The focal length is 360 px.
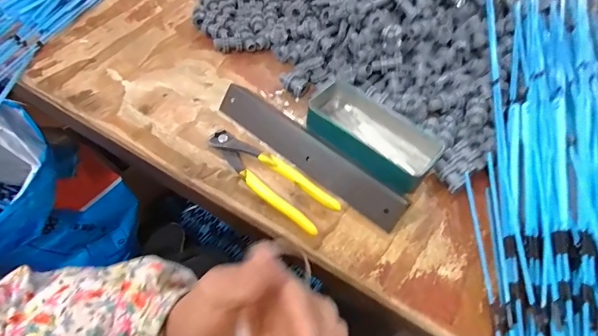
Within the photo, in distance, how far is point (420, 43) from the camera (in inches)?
18.91

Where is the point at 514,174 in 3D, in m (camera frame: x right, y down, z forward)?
(0.216, 0.006, 0.362)

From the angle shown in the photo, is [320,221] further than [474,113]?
No

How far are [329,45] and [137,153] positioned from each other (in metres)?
0.28

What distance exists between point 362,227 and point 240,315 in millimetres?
182

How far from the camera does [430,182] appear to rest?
1.348ft

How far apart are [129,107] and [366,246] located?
1.076ft

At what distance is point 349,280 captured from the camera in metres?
0.34

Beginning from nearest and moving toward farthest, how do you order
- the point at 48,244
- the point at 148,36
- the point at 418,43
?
the point at 418,43
the point at 148,36
the point at 48,244

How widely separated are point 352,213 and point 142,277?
20.8cm

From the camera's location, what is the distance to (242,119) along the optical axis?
0.45 m

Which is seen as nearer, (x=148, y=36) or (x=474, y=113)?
(x=474, y=113)

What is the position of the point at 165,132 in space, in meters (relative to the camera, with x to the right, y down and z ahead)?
(-0.159, -0.042, 0.429)

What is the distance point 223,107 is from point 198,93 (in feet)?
0.16

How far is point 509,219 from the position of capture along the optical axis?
34.4cm

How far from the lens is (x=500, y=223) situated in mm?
350

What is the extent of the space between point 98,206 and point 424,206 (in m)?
0.65

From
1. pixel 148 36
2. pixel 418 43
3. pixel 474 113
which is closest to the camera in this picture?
pixel 474 113

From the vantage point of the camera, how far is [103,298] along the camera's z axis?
0.905 feet

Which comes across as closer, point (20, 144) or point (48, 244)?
point (20, 144)

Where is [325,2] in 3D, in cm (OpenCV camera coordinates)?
(3.9, -24.4, 53.4)

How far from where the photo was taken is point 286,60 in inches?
20.07

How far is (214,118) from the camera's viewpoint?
17.56 inches
